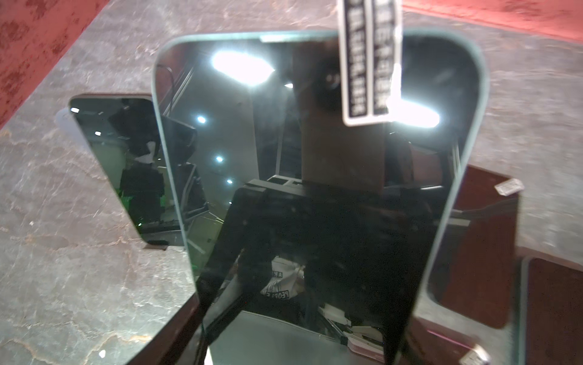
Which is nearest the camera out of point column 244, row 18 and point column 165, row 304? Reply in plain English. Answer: Point column 165, row 304 is closer.
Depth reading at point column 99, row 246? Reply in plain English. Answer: That's 0.254 metres.
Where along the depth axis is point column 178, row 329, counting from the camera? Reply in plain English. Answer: 0.061 metres from the camera.
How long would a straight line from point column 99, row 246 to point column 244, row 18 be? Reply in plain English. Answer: 0.385 metres or so.
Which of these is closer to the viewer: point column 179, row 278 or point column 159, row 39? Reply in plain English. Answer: The nearer one is point column 179, row 278.
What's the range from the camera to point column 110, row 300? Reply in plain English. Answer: Depth: 0.234 metres.
